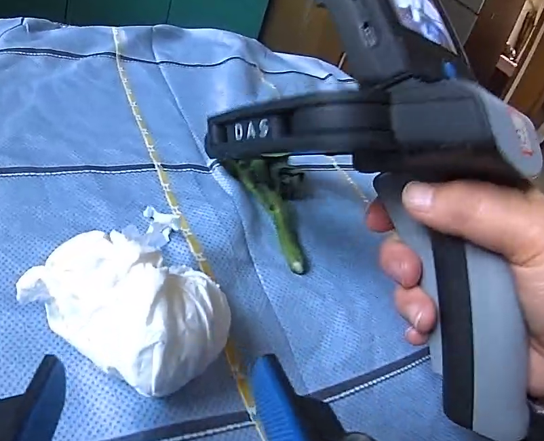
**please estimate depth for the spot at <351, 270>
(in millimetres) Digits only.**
255

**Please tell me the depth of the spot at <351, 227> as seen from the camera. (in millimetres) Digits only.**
289

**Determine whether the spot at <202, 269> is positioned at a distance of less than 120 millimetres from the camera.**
no

